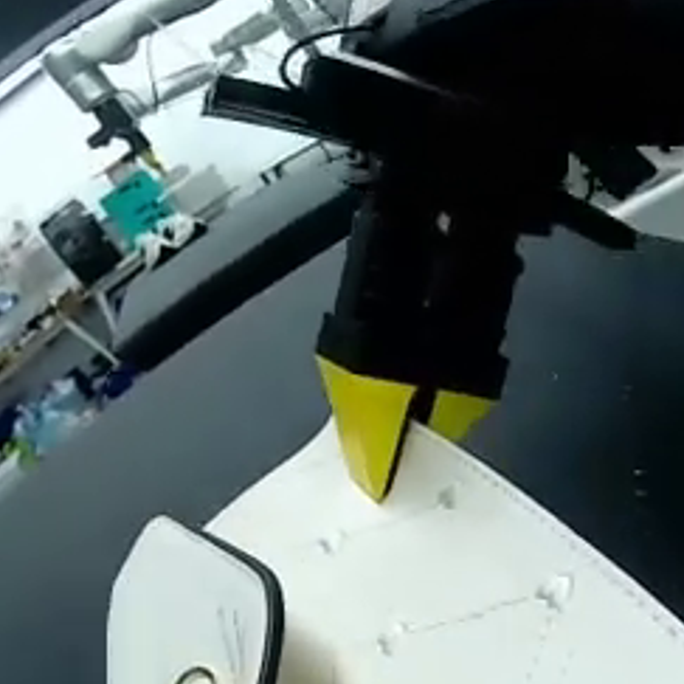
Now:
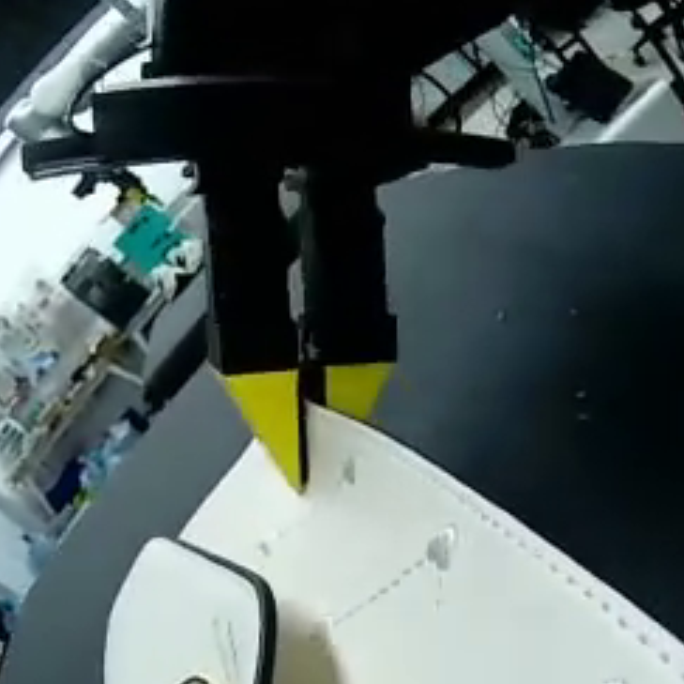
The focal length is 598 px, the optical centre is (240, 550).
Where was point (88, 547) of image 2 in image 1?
[51, 505]
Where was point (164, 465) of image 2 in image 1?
[141, 435]
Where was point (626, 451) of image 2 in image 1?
[670, 535]
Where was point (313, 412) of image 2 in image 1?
[416, 430]
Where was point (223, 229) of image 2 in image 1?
[385, 232]
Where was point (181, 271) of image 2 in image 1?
[167, 243]
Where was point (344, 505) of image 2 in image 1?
[435, 525]
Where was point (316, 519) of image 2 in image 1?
[395, 531]
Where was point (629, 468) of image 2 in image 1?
[672, 550]
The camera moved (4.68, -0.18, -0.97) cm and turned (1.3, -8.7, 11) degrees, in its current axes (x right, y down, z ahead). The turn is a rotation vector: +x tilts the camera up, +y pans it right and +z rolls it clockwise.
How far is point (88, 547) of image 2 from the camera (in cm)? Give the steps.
Match in image 1: (51, 505)
Lens distortion: too large to triangulate
Estimated depth ~ 65.0 cm
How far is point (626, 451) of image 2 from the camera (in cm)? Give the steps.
Match in image 1: (670, 535)
Lens distortion: too large to triangulate
Estimated depth ~ 14.3 cm
